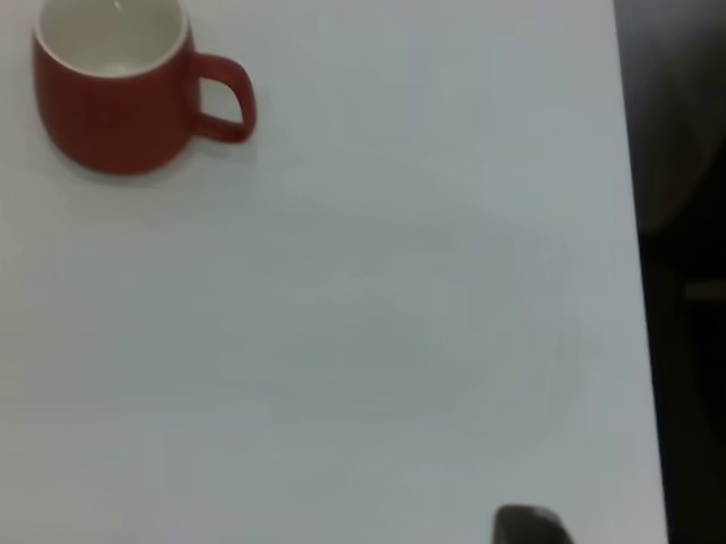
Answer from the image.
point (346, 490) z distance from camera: 47.1 cm
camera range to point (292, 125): 57.6 cm
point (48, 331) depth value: 48.6 cm
